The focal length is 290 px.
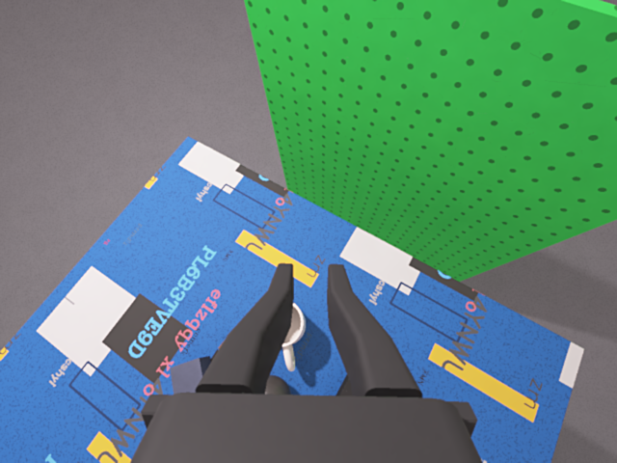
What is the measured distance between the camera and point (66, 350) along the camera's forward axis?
500 millimetres

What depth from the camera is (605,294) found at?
1.387 metres

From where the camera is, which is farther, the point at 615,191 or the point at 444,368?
the point at 615,191

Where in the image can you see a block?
(189, 374)

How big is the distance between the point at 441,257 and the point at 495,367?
2.268 ft

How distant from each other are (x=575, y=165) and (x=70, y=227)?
6.916 ft

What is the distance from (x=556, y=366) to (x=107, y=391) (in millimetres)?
722

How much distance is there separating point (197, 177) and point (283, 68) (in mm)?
349

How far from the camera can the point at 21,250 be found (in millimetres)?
1588

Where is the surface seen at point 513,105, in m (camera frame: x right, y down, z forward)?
(0.344, -0.211, 0.491)

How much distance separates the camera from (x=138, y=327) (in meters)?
0.508

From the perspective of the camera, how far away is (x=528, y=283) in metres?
1.419

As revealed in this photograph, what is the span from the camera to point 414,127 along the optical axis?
2.128 ft

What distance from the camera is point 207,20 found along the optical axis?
7.026 feet

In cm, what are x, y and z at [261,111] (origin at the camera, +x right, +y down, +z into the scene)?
(-29.4, -75.6, 184.0)

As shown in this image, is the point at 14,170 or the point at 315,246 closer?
the point at 315,246

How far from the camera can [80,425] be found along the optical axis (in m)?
0.461

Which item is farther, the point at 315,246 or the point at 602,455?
the point at 602,455
